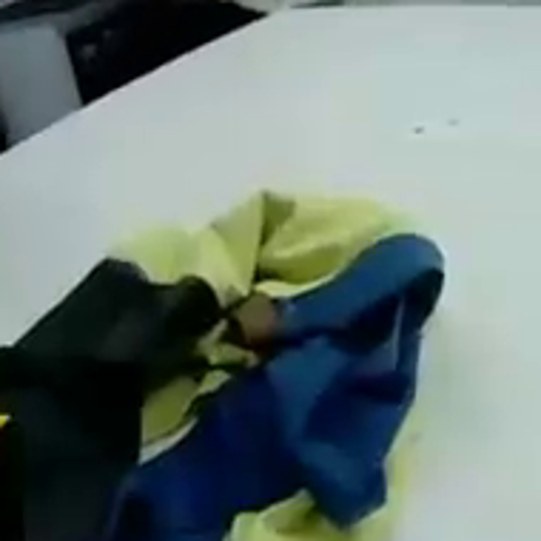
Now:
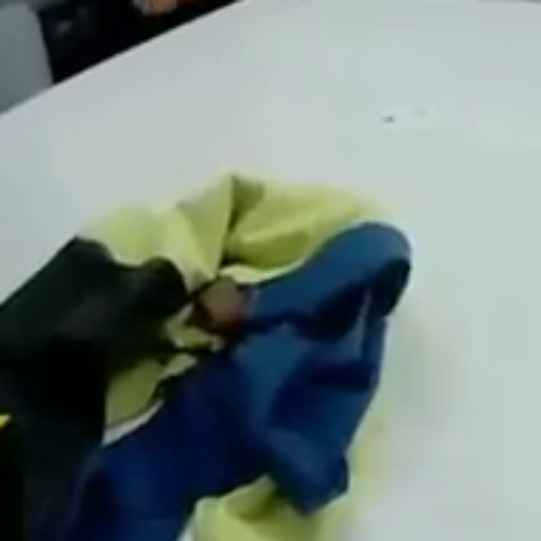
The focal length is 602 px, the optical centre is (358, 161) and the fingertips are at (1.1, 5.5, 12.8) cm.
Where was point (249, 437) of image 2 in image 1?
[284, 451]
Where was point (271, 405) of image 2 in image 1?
[307, 419]
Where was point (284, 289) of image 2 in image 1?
[317, 303]
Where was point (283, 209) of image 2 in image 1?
[315, 223]
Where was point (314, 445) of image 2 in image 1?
[350, 457]
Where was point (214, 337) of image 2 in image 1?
[249, 353]
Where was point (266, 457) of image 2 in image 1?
[302, 470]
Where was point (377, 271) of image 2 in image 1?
[410, 282]
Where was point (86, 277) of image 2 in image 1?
[120, 297]
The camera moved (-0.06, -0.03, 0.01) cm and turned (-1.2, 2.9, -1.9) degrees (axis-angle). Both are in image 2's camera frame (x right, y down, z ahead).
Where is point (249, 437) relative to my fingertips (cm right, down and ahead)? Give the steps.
In image 1: (284, 451)
Lens distortion: too large to triangulate
Depth ≈ 19.2 cm
Right of the camera ≈ -3.8 cm
Down from the camera ≈ 9.6 cm
From the fingertips = (right, down, depth) − fingertips = (-3.8, 9.6, 19.2) − (1.1, 5.5, 12.8) = (-4.9, 4.1, 6.4) cm
Between the fingers? no
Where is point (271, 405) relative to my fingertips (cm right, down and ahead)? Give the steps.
In image 1: (307, 419)
Lens distortion: too large to triangulate
Depth ≈ 20.1 cm
Right of the camera ≈ -3.1 cm
Down from the camera ≈ 8.7 cm
From the fingertips = (right, down, depth) − fingertips = (-3.1, 8.7, 20.1) − (1.1, 5.5, 12.8) = (-4.2, 3.2, 7.3) cm
Between the fingers? no
